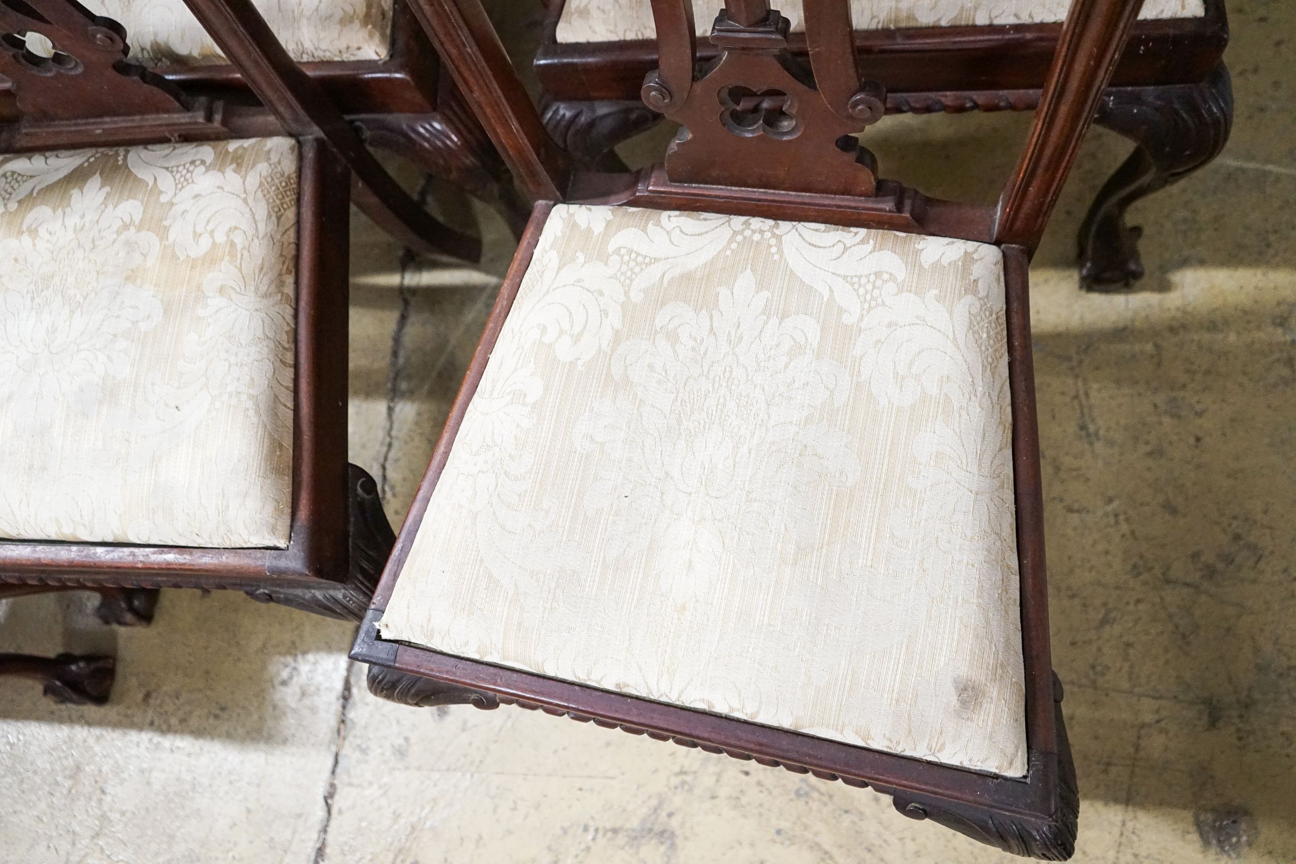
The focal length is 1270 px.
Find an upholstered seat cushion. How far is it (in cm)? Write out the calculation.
Position in the image: (744, 481)
Edge pixels: (464, 419), (1014, 548)
Apparent size = sqrt((1014 - 464)^2 + (548 - 419)^2) = 565 px
Real size: about 44.0 cm
Distance from the camera = focal length * real size / apparent size = 1270 * 44.0 / 565 = 98.9 cm
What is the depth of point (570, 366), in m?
1.03
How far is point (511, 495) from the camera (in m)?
1.00
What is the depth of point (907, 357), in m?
0.99
